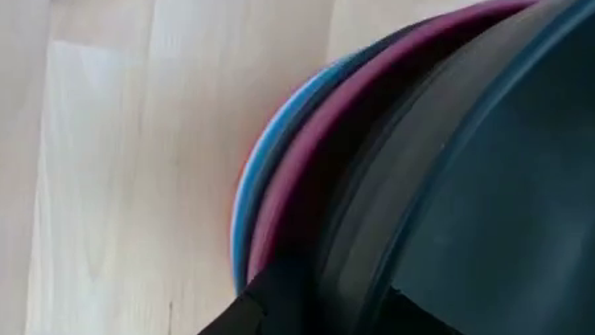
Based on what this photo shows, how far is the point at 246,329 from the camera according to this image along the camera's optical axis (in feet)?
0.196

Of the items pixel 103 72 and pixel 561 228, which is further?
pixel 103 72

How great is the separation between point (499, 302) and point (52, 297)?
214 millimetres

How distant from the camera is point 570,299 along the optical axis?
15.7 cm

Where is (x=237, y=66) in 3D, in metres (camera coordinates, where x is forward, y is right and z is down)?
(0.237, -0.034, -0.056)

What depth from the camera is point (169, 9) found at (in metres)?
0.224

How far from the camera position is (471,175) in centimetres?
13.6

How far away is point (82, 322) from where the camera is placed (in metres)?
0.225

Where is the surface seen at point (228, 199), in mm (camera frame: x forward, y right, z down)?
(242, -40, 18)

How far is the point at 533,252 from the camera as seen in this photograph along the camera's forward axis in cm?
15.3

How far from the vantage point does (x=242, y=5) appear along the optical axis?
235mm

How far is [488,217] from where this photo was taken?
14.4 cm

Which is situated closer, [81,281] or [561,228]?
[561,228]

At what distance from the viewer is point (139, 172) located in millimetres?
227

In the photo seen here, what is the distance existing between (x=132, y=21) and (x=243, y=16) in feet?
0.194

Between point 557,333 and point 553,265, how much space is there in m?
0.025

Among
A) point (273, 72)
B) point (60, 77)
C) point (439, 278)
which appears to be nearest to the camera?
point (439, 278)

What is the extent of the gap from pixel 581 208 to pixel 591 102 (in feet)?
0.125

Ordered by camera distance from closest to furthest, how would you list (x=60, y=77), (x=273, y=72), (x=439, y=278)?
(x=439, y=278) < (x=60, y=77) < (x=273, y=72)

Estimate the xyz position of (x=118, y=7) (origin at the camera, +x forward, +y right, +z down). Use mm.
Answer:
(216, -93, -82)

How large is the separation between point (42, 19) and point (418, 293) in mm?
212

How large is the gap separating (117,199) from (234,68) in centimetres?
9.6

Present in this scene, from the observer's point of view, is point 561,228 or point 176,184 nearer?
point 561,228
